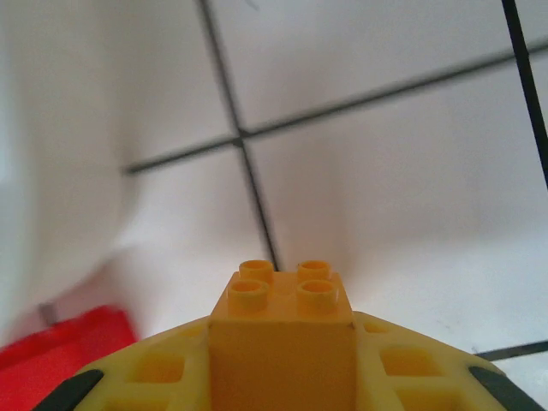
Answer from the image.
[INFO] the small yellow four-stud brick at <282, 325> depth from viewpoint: 67 mm
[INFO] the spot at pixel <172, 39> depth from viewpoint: 126 mm
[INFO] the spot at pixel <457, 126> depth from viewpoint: 116 mm
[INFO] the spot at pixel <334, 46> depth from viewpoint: 119 mm
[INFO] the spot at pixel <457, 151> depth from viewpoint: 117 mm
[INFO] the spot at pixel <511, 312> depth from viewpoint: 119 mm
